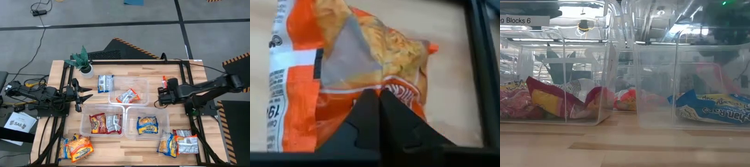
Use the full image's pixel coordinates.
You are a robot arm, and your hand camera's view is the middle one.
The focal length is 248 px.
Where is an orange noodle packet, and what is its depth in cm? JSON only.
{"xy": [345, 64], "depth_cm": 12.0}
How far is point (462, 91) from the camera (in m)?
0.24
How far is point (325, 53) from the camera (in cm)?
12.2
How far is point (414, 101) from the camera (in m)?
0.12
